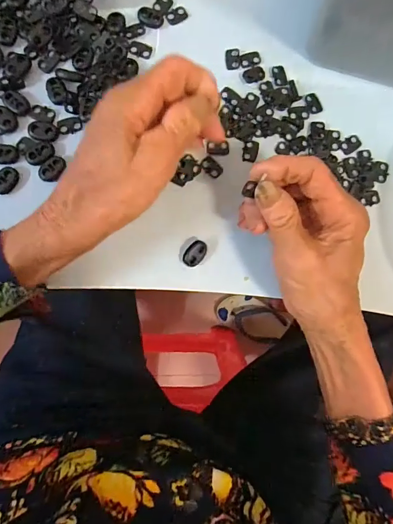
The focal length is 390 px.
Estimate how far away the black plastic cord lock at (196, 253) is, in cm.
30.1
